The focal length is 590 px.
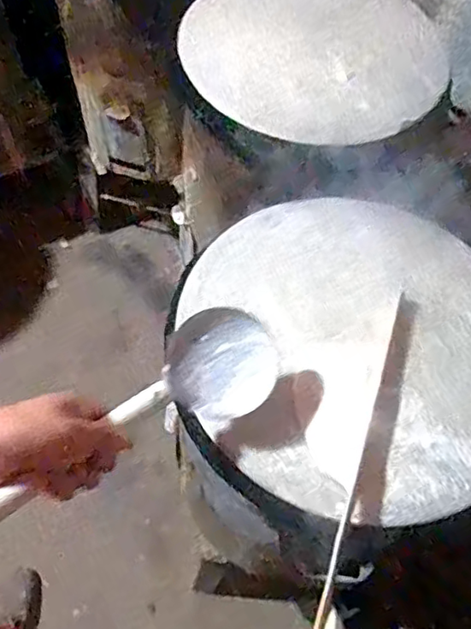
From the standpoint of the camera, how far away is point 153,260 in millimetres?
1577

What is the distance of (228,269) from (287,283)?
0.07 metres

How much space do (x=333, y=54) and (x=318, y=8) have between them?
0.397 feet

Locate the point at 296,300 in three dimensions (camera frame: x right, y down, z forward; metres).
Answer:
(0.064, -0.014, 0.634)

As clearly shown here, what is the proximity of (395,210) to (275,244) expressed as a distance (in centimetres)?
15.6

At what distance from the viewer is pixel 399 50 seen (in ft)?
2.78

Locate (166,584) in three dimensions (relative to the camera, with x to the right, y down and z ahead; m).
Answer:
(-0.146, 0.568, 1.208)

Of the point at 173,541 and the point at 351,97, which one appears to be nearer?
the point at 351,97

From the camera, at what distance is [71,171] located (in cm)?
145.9

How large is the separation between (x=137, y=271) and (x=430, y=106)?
0.95 m

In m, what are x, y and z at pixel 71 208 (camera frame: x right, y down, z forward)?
(-0.432, -0.278, 1.522)

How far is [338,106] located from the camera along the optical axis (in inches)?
30.76

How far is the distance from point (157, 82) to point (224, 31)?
1.111 feet

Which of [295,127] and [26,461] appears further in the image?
[295,127]

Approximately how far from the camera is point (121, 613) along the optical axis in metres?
1.19

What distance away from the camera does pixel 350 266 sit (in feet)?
2.18

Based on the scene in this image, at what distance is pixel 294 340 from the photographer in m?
0.60

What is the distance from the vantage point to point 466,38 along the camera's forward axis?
1126 millimetres

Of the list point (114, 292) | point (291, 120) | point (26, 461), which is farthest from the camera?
point (114, 292)

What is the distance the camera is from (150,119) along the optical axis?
1.20 m

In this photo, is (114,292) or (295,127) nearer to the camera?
(295,127)

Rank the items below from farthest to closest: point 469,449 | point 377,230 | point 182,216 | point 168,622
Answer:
point 168,622, point 182,216, point 377,230, point 469,449

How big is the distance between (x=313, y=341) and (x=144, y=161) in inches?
32.67
